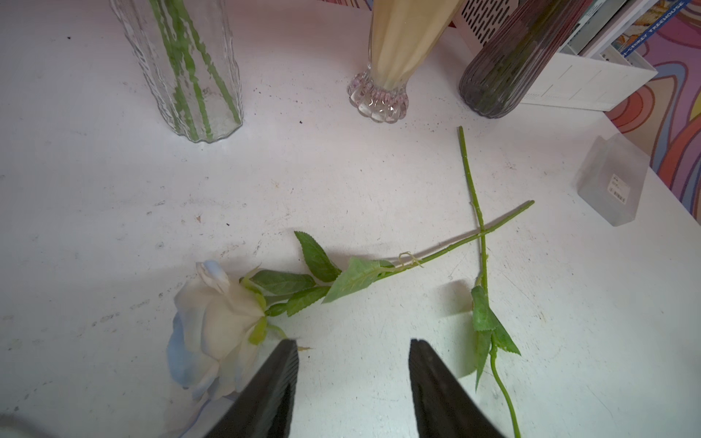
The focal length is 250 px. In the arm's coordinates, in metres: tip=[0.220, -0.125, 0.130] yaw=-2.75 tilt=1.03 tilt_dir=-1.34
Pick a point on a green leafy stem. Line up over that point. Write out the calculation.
Green leafy stem: pixel (356, 279)
Spot straight below the gripper: (313, 363)
Offset right in the image ≈ 0.026 m
Offset up in the image ≈ 0.054 m
Image right, in the arm's axes = (cos(yaw), sin(yaw)) = (cos(-2.75), sin(-2.75)) = (-0.924, -0.382)
Image up, in the arm's axes = (-sin(yaw), cos(yaw)) = (0.382, -0.924)
Move = offset right × image right + offset up × image up = 0.026 × (-0.924, -0.382) + 0.054 × (0.382, -0.924) = (-0.003, -0.060) m
Goal = tip + move = (0.220, -0.125) + (-0.003, -0.060) = (0.217, -0.185) m
Length of the move = √((-0.003)² + (-0.060)²) = 0.060 m
Lined up already (within 0.02 m)? 0.060 ≥ 0.02, so no
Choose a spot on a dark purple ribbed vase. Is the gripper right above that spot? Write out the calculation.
Dark purple ribbed vase: pixel (504, 72)
Spot straight below the gripper: (313, 363)
Offset right in the image ≈ 0.250 m
Offset up in the image ≈ 0.360 m
Image right, in the arm's axes = (cos(yaw), sin(yaw)) = (cos(-2.75), sin(-2.75)) = (-0.924, -0.382)
Image up, in the arm's axes = (-sin(yaw), cos(yaw)) = (0.382, -0.924)
Move = offset right × image right + offset up × image up = 0.250 × (-0.924, -0.382) + 0.360 × (0.382, -0.924) = (-0.093, -0.428) m
Goal = tip + move = (0.220, -0.125) + (-0.093, -0.428) = (0.127, -0.553) m
Length of the move = √((-0.093)² + (-0.428)²) = 0.438 m
Lined up (within 0.02 m)? 0.438 ≥ 0.02, so no
